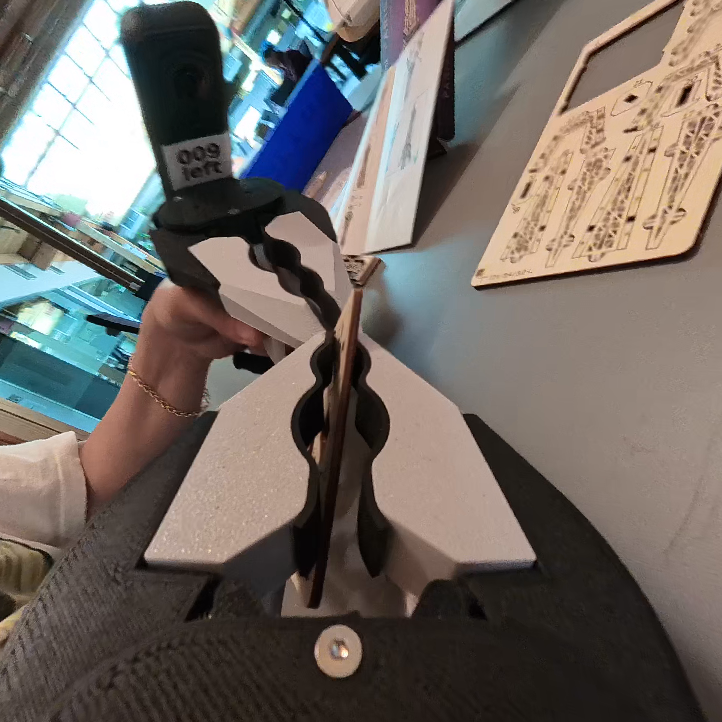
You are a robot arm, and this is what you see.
point (287, 381) distance to camera (mm) ... 104
point (672, 508) depth value (mm) ... 101
more distant: point (415, 210) or point (376, 169) ... point (376, 169)
